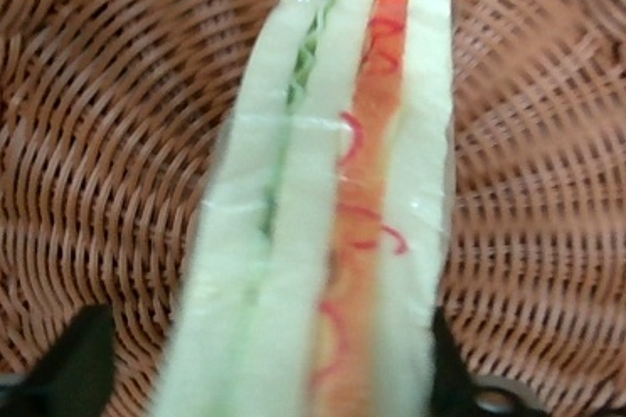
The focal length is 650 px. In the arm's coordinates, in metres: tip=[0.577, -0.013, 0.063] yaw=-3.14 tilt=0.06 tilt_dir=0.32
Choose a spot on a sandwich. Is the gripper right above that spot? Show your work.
Sandwich: pixel (335, 211)
Going straight down, the gripper lands at: (265, 328)
Gap right in the picture ≈ 0.018 m
Gap up in the picture ≈ 0.035 m
Picture right, in the arm's axes = (cos(yaw), sin(yaw)) = (cos(-3.14), sin(-3.14)) = (-1.000, -0.002)
Picture up, in the arm's axes = (-sin(yaw), cos(yaw)) = (0.002, -1.000)
Move = gap right × picture right + gap up × picture up = 0.018 × (-1.000, -0.002) + 0.035 × (0.002, -1.000) = (-0.018, -0.035) m
New position = tip + move = (0.577, -0.013) + (-0.018, -0.035) = (0.559, -0.048) m
Length of the move = √((-0.018)² + (-0.035)²) = 0.039 m
Lined up (within 0.02 m)? 0.039 ≥ 0.02, so no
